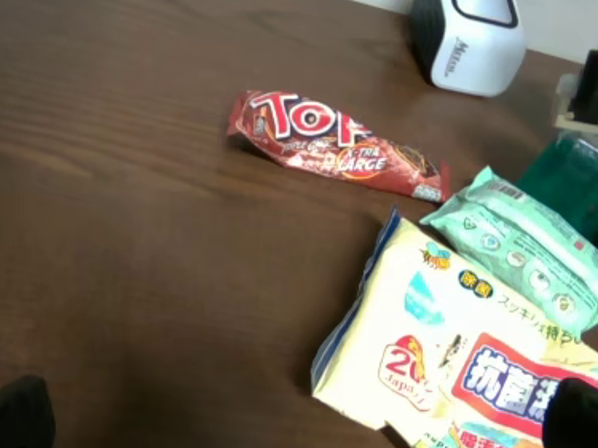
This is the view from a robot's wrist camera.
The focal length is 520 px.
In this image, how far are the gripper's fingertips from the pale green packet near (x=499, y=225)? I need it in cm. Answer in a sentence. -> Measured from the fingertips, the pale green packet near (x=499, y=225) is 26.7 centimetres away.
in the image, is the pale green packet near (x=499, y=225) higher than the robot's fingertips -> Yes.
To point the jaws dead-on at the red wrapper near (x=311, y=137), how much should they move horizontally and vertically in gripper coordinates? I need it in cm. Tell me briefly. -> Shift 1.1 centimetres right and 2.5 centimetres down.
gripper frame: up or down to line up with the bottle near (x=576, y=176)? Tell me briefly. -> You'd move down.
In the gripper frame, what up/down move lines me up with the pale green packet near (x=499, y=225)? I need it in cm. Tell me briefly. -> Move 7.2 centimetres down.
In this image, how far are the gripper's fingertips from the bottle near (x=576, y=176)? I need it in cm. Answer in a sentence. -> Measured from the fingertips, the bottle near (x=576, y=176) is 30.8 centimetres away.
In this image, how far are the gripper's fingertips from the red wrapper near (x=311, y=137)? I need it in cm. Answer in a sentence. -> Measured from the fingertips, the red wrapper near (x=311, y=137) is 25.4 centimetres away.
